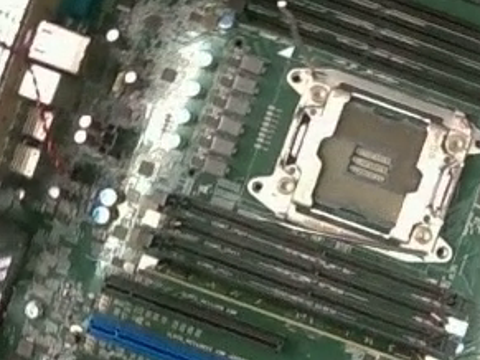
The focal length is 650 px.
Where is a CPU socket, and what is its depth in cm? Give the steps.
Position in the image: (368, 167)
Edge pixels: (285, 138), (452, 195)
Size in the image = sqrt((452 - 285)^2 + (195 - 138)^2) = 176 px
Physical size: about 8.4 cm
Distance = focal length * physical size / size in the image = 650 * 8.4 / 176 = 31.0 cm
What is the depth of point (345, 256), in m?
0.308
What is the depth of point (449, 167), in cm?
31.0
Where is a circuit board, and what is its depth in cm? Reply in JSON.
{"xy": [175, 316], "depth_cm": 30.7}
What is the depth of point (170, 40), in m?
0.314
